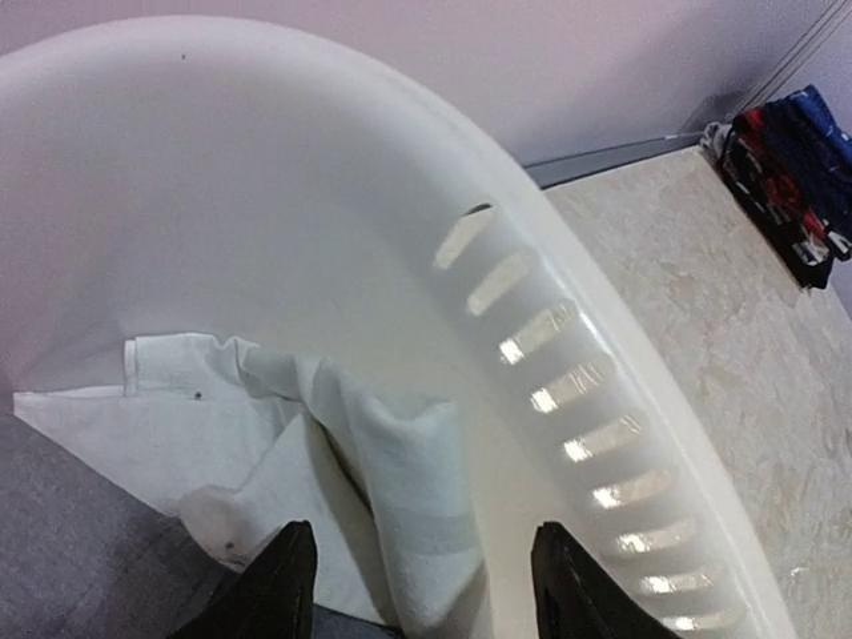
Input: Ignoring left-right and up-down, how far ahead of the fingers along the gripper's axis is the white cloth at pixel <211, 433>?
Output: 78 millimeters
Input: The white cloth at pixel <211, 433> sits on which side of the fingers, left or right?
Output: Left
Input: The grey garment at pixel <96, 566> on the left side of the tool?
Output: Yes
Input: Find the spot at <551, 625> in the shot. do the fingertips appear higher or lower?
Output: Higher
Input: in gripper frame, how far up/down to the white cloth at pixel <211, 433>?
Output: Down by 36 millimeters
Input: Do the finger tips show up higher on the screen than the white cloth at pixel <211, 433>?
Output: No
